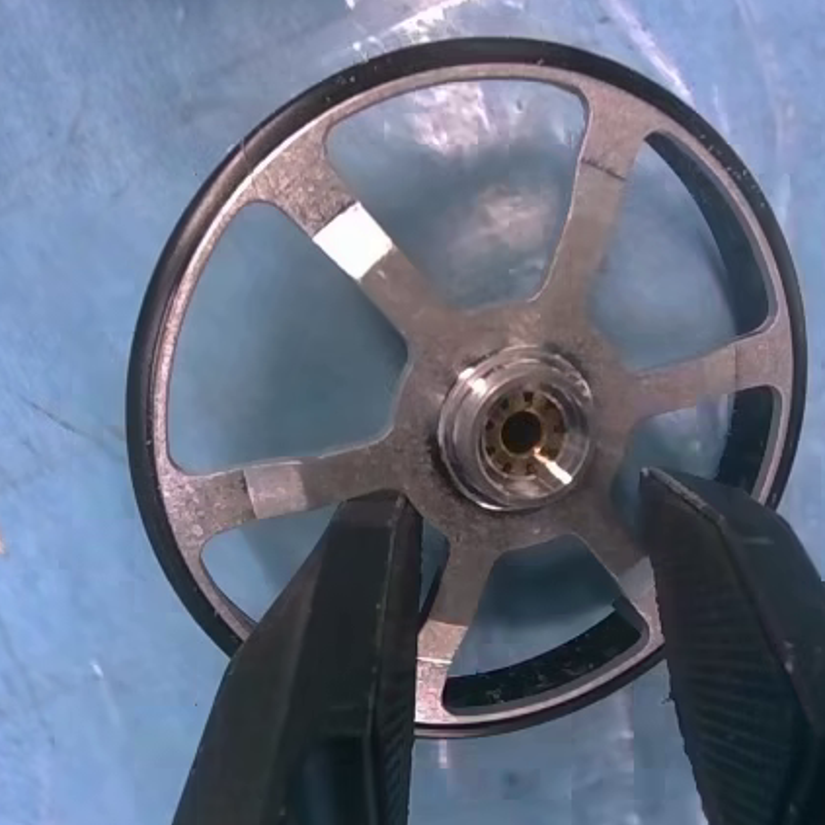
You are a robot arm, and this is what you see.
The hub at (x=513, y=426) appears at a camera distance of 89 mm.
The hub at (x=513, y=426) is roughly 17 mm across.
